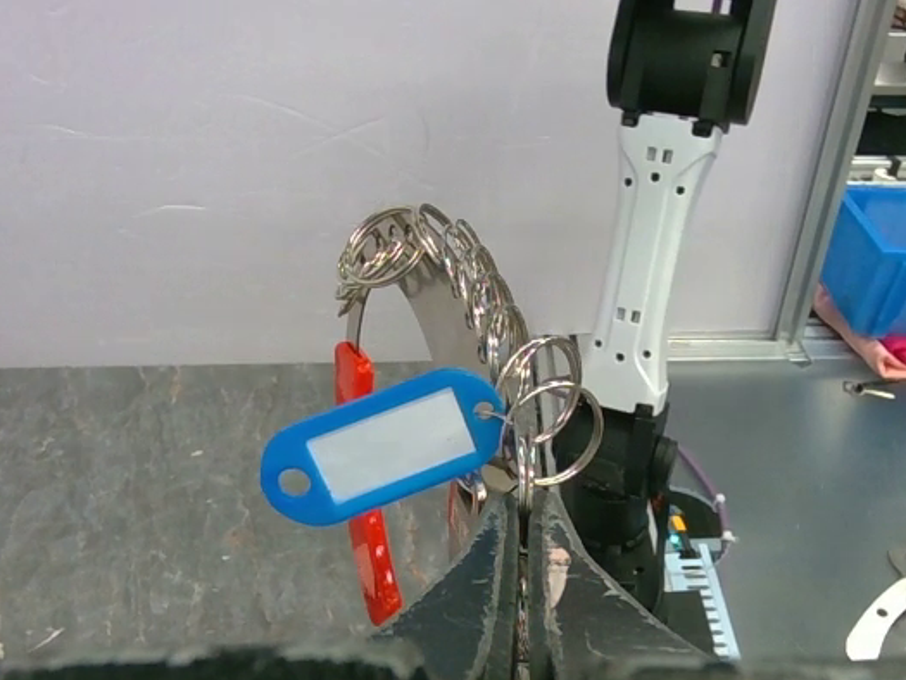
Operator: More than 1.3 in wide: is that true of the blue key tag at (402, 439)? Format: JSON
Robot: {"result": false}
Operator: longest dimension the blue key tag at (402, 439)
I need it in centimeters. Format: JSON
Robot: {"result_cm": 4.8}
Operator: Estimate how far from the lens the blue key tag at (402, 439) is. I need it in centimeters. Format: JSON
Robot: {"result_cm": 14.3}
